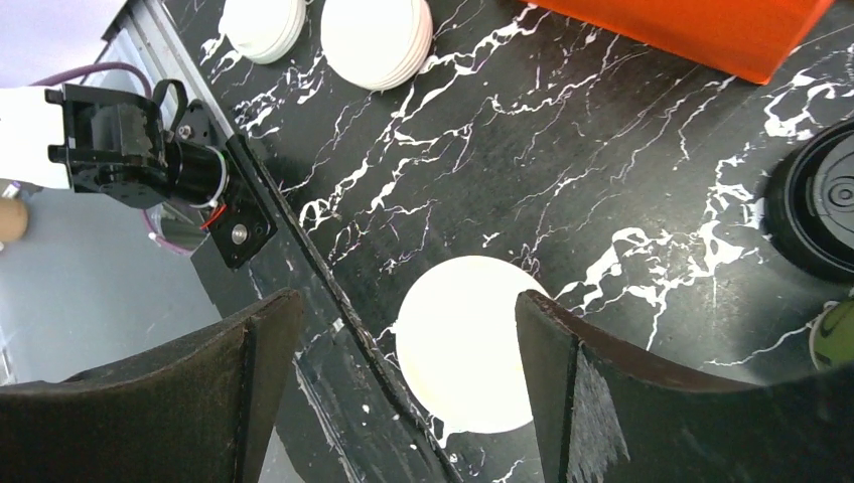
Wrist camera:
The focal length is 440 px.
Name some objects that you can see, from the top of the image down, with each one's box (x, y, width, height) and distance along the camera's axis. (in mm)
- orange plastic bin: [535, 0, 298, 85]; 232 mm
- white round plate: [321, 0, 100, 86]; 359 mm
- black round container: [765, 120, 89, 163]; 225 mm
- white round plate: [393, 257, 153, 177]; 223 mm

